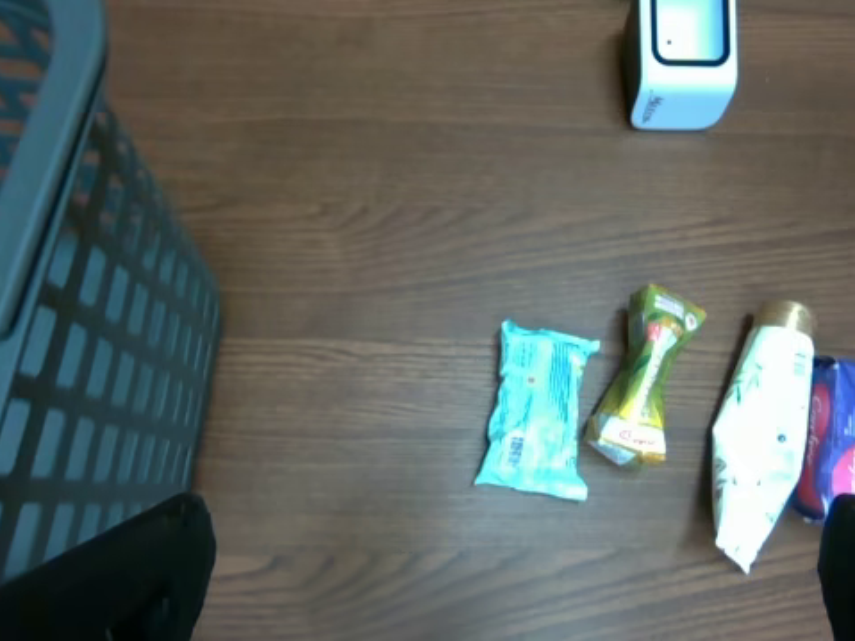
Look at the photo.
- What is the forward (approach-axis) distance from the jaw tips to the green packet near [666, 318]? Answer in a sentence.
- Along where the gripper points, the separation between its tips and the green packet near [666, 318] is 32.0 cm.
- Which way, and how far, should the hand shift sideways to be centered on the teal packet near [534, 434]? Answer in a sentence.
- The sideways correction needed to align the end effector with the teal packet near [534, 434] is 2.1 cm to the right.
- Tell me the sideways distance I'd have to cover to line up with the green packet near [666, 318]. Answer in a sentence.
- In the left-right direction, the green packet near [666, 318] is displaced from the claw by 11.9 cm to the right.
- Which is closer, the basket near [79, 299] or the white tube, to the gripper fingertips? Answer in a sentence.
- If you compare the basket and the white tube, the one nearest the gripper jaws is the basket.
- Robot, how far forward along the gripper's axis is the teal packet near [534, 434] from your fingertips? Answer in a sentence.
- Along the tool axis, the teal packet near [534, 434] sits beyond the tool tip by 28.2 cm.
